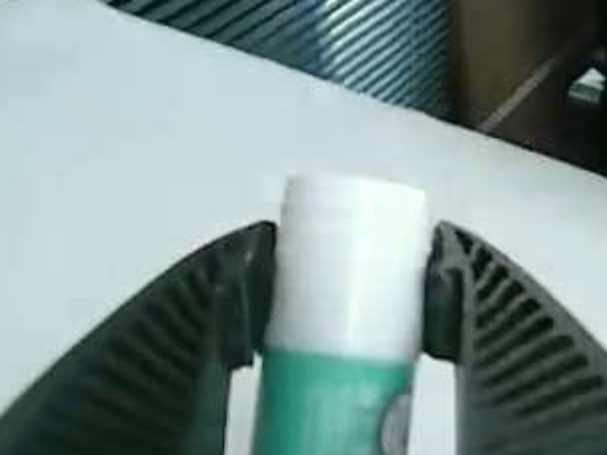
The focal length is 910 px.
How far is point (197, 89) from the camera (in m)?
0.590
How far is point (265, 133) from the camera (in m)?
0.548
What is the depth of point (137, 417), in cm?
9.1
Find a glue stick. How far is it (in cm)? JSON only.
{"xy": [353, 241], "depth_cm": 13.0}
